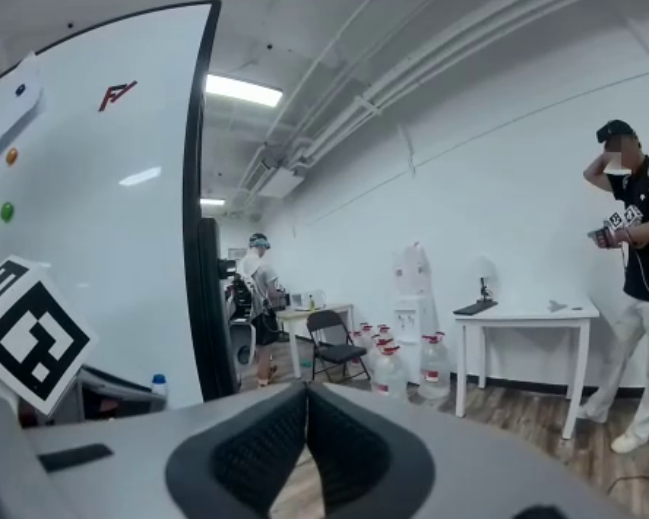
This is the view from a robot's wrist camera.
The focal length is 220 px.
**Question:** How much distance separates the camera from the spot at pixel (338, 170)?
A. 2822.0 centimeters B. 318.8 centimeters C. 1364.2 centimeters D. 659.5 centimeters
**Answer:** B

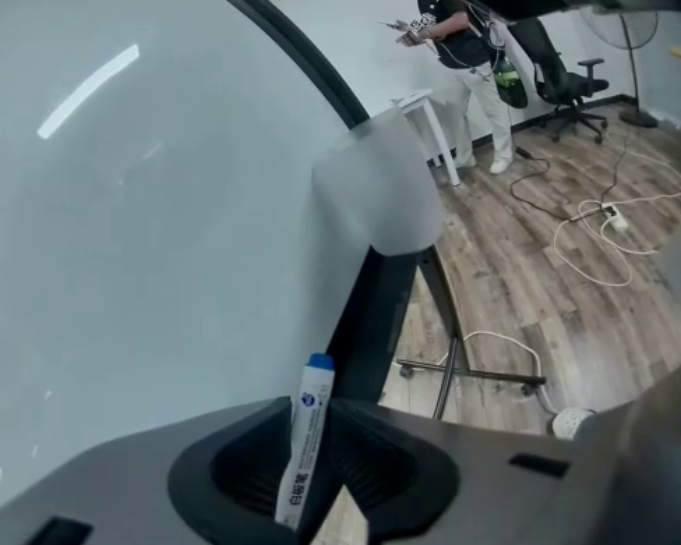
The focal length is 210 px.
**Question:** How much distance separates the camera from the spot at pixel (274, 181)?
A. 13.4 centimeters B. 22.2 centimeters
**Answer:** A

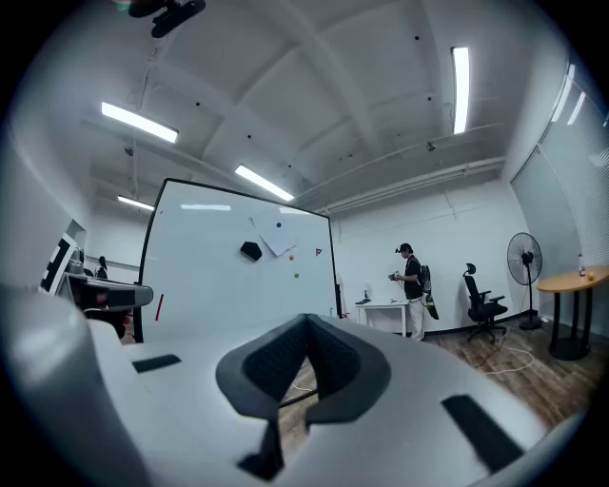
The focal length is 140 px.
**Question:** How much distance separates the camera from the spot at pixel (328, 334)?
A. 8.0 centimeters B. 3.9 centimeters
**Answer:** A

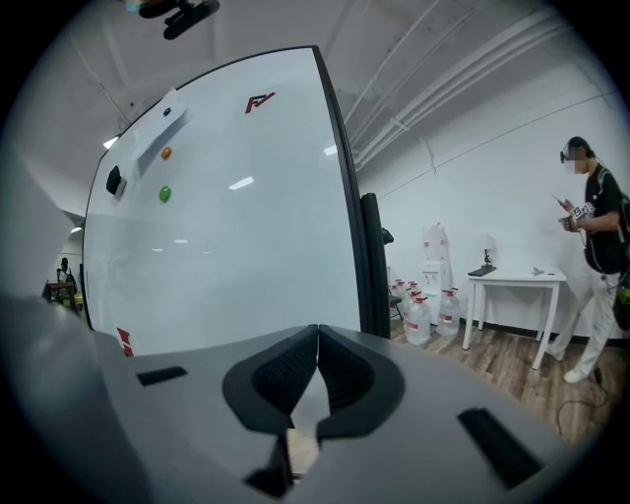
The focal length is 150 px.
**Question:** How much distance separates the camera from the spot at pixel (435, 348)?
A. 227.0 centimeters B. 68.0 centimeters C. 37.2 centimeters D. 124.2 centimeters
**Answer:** D

